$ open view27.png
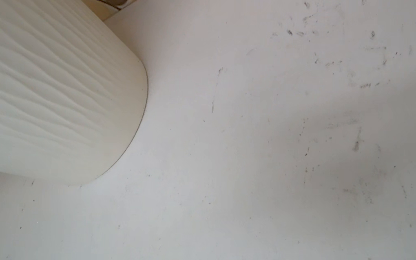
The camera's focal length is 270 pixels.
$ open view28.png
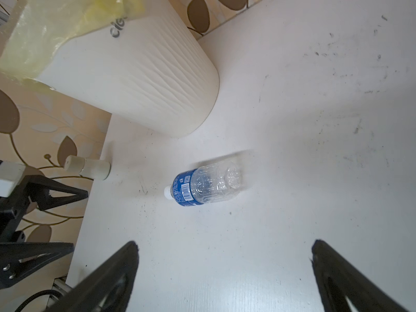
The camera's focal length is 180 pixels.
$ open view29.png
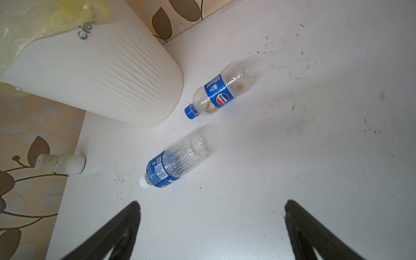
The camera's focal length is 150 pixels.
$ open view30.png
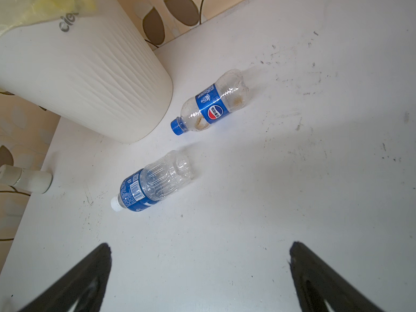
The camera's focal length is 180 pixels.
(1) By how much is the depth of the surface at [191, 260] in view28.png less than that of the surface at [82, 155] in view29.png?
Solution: 22.5 cm
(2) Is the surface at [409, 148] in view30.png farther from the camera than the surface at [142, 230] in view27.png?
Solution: No
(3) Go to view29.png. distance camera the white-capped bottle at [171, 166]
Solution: 28.2 cm
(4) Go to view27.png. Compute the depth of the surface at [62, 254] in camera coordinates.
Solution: 39.0 cm
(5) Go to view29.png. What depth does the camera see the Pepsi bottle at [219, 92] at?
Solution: 29.2 cm
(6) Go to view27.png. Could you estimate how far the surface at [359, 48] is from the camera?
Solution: 26.9 cm
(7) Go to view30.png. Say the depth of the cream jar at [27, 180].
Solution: 50.1 cm
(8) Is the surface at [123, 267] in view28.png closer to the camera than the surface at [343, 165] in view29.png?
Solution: Yes
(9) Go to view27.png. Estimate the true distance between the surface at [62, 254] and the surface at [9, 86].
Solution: 22.4 cm
